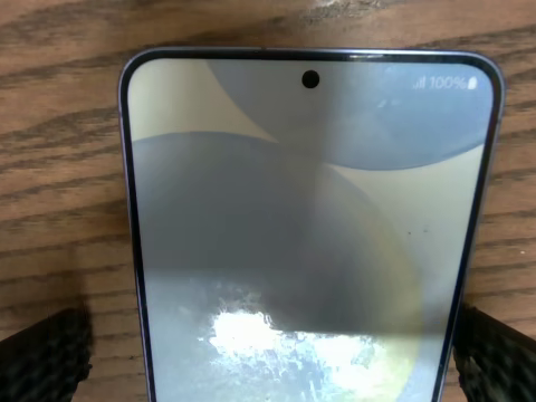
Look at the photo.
Do you know how far the fingertips are from the phone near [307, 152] in cm? Digits only.
Answer:
4.8
